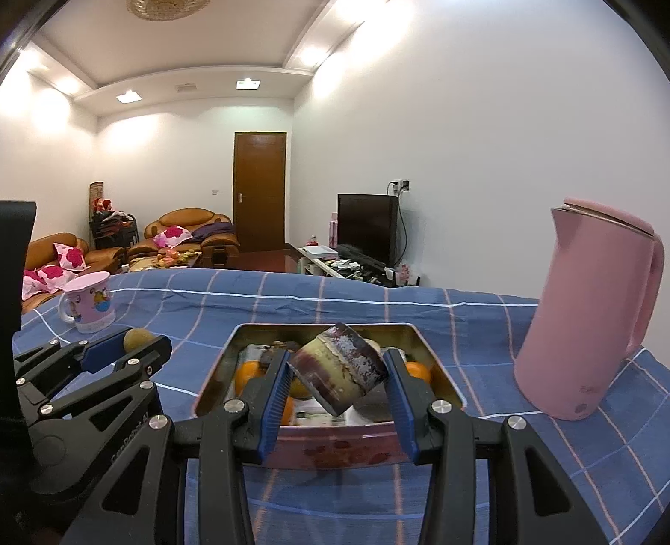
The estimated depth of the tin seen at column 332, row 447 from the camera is 0.15 metres.
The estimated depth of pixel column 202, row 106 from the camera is 3.36 metres.
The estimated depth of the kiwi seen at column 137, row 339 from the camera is 0.13 metres.
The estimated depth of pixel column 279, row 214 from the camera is 4.43 metres.
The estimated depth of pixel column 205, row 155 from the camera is 3.63 metres.
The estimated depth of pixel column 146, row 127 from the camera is 3.03 metres.
